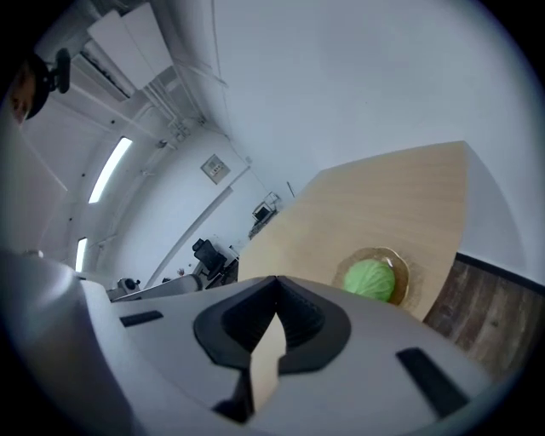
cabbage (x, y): x=370, y=279
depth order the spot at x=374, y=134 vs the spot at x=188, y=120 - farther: The spot at x=188, y=120
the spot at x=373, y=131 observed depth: 18.2 inches
